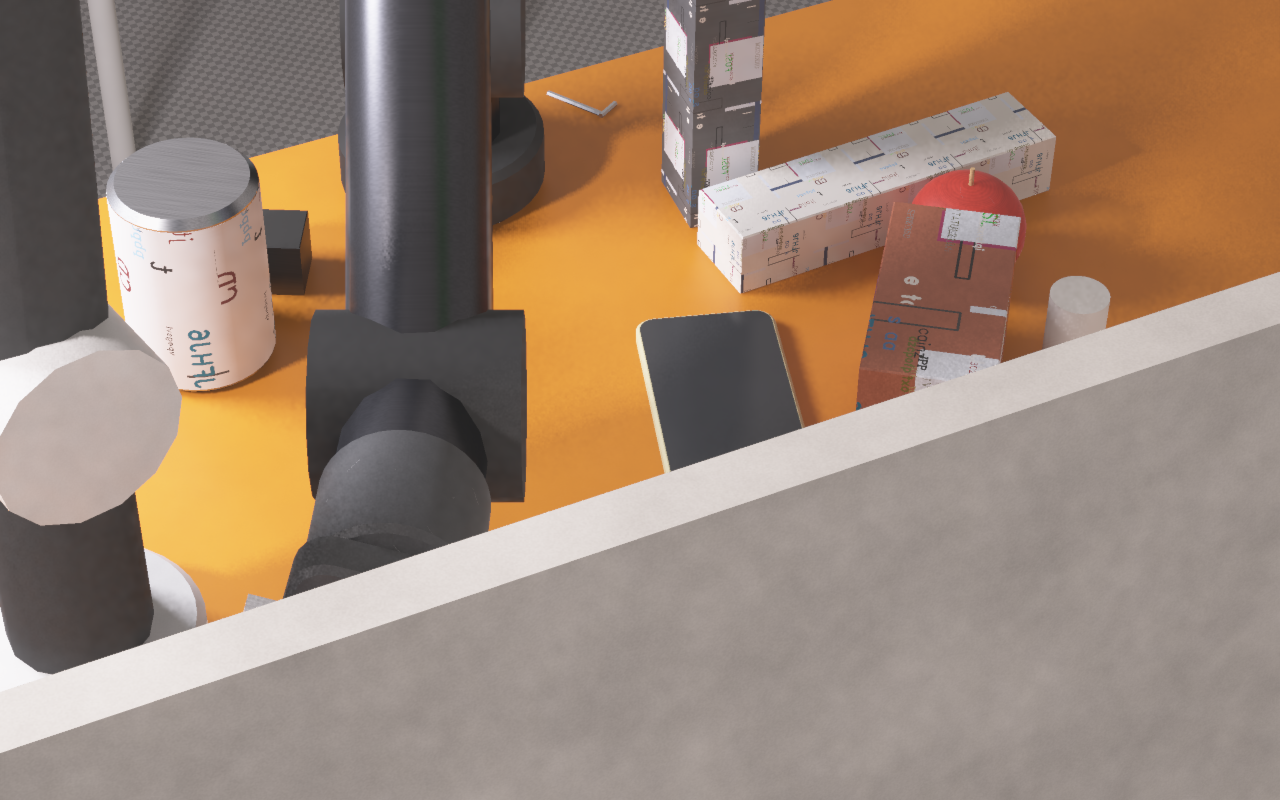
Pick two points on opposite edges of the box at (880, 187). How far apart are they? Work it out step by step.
Physical size ≈ 20.2 cm
Endpoints: (701, 248), (1050, 131)
Apparent size = √((1050 - 701)² + (248 - 131)²) = 368 px
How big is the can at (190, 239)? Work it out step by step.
Physical size ≈ 12.7 cm
Endpoints: (175, 139), (213, 390)
Apparent size = √((213 - 175)² + (390 - 139)²) = 254 px
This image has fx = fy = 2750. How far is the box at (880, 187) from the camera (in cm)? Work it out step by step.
Distance = focal length × physical size / apparent size = 2750 × 20.2 / 368 = 151.0 cm
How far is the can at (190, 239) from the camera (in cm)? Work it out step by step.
Distance = focal length × physical size / apparent size = 2750 × 12.7 / 254 = 137.5 cm
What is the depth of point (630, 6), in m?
3.31
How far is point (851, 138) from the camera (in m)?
1.55
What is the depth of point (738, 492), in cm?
75.9
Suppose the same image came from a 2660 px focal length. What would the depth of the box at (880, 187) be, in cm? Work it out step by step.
Distance = focal length × physical size / apparent size = 2660 × 20.2 / 368 = 146.0 cm
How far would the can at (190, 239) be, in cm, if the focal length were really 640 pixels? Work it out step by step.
Distance = focal length × physical size / apparent size = 640 × 12.7 / 254 = 32.0 cm
